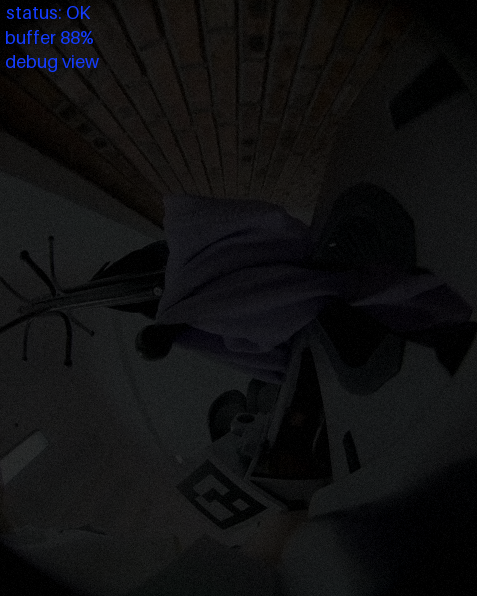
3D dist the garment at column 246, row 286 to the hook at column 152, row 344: 7.4cm
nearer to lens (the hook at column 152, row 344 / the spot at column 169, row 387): the hook at column 152, row 344
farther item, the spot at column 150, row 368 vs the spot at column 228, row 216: the spot at column 150, row 368
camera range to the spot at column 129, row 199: 49.7cm
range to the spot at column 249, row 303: 9.2cm
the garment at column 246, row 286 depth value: 9.4cm
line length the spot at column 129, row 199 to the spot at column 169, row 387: 149.9cm
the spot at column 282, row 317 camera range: 9.2cm
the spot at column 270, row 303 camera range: 9.2cm
